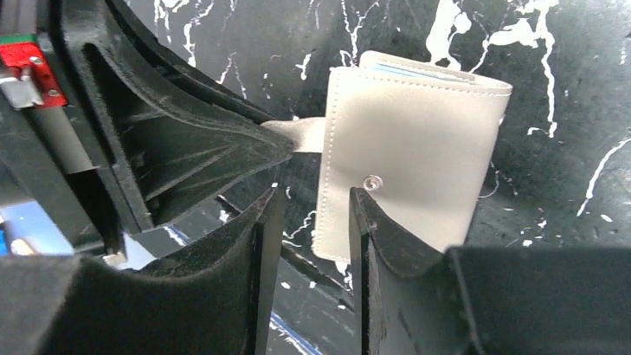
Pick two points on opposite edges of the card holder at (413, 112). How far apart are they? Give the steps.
True span ≈ 7.5 cm
Opposite edges: (322, 149), (481, 185)
Span in the image = sqrt((481 - 322)^2 + (185 - 149)^2) = 163 px
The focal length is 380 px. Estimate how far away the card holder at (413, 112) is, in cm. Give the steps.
Depth = focal length * true span / span in the image = 380 * 7.5 / 163 = 17.5 cm
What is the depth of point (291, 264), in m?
0.288
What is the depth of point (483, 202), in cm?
19.1
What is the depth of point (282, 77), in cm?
23.3
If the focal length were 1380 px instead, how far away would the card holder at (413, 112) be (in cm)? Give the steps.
Depth = focal length * true span / span in the image = 1380 * 7.5 / 163 = 63.5 cm
